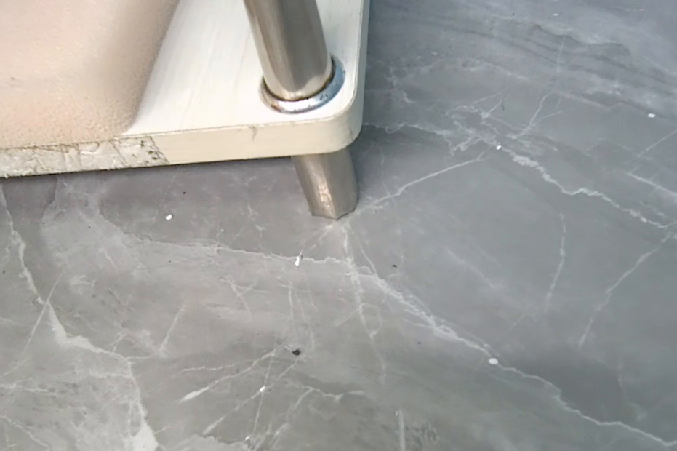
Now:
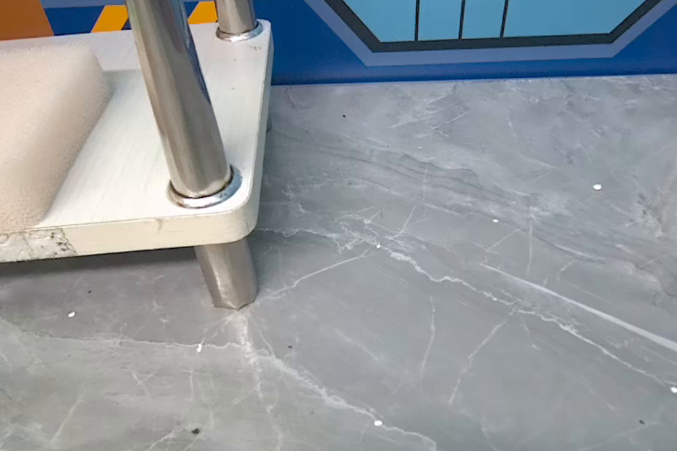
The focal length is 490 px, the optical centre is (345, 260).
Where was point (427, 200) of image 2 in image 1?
[561, 87]
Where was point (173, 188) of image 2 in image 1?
[266, 87]
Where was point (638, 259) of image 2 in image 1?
out of view
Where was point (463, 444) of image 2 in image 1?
[593, 395]
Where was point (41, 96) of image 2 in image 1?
out of view
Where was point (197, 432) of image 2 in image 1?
[298, 353]
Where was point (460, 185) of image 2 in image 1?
[606, 67]
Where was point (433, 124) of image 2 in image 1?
out of view
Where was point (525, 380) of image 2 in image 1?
[676, 324]
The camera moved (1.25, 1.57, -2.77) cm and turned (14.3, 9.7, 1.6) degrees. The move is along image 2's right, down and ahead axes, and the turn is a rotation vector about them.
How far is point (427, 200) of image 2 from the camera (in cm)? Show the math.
Match in image 1: (561, 87)
Lens distortion: small, but non-square pixels can throw off triangulation
Depth by eye ≈ 30.0 cm
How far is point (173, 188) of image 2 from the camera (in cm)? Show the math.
Match in image 1: (266, 87)
Lens distortion: small, but non-square pixels can throw off triangulation
Depth by eye ≈ 20.4 cm
